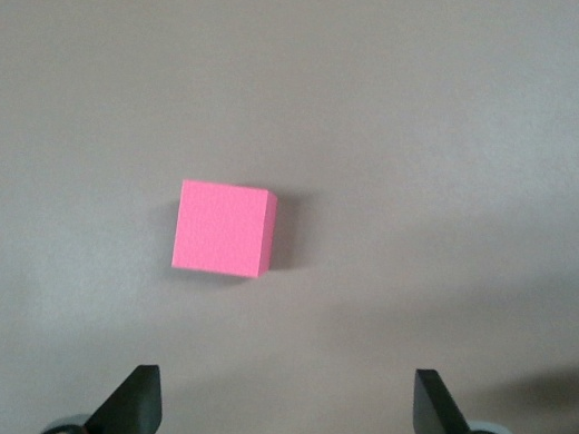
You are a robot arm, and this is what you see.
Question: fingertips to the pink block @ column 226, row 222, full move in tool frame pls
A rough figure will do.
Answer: 2 inches to the left, 2 inches up and 5 inches forward

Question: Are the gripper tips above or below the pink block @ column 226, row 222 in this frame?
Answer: below

